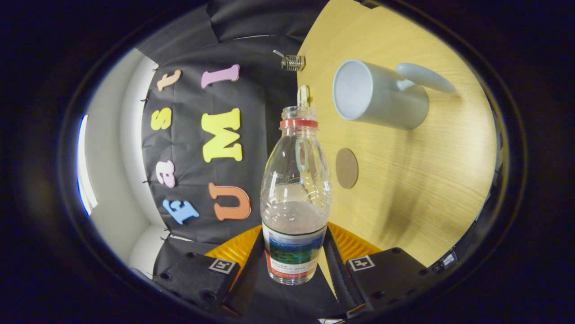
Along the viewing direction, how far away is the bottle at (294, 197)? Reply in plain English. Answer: Approximately 99 millimetres.
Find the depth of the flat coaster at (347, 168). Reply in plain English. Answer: Its depth is about 354 millimetres.
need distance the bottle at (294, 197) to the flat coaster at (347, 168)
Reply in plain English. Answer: Around 291 millimetres, point to point.
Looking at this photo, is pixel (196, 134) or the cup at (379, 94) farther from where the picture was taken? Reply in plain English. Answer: Pixel (196, 134) is deeper.
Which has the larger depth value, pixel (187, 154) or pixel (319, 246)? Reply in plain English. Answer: My answer is pixel (187, 154).
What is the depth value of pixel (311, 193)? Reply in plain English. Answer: Its depth is about 100 millimetres.
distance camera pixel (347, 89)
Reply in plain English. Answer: 138 millimetres or so.
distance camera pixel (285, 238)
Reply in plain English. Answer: Close to 99 millimetres.
